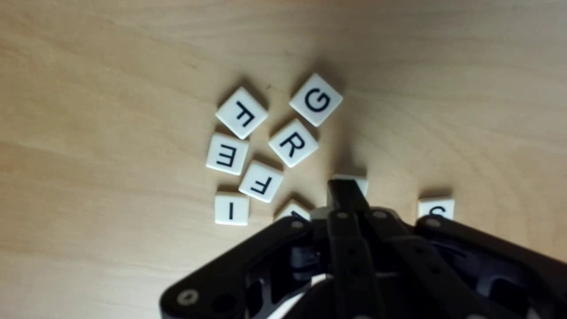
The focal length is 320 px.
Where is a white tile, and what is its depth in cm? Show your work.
Position in the image: (316, 101)
Endpoints: (302, 115), (329, 85)
Size in pixels = √((329 − 302)² + (115 − 85)²) = 40 px
Actual size ≈ 1.9 cm
Depth = focal length × actual size ÷ size in pixels = 320 × 1.9 ÷ 40 = 15.2 cm
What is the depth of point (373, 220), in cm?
12.5
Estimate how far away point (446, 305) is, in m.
0.074
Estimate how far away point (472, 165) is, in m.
0.171
